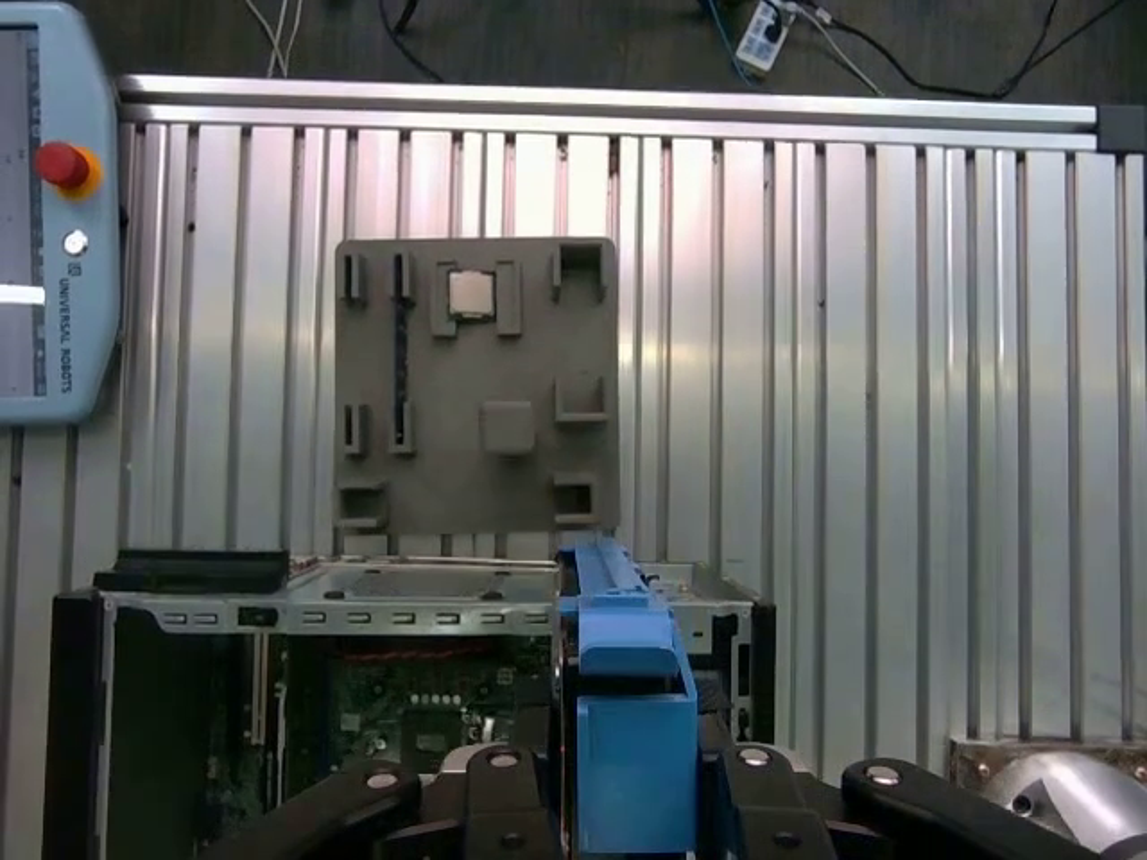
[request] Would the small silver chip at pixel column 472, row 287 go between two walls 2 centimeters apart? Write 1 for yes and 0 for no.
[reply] 0
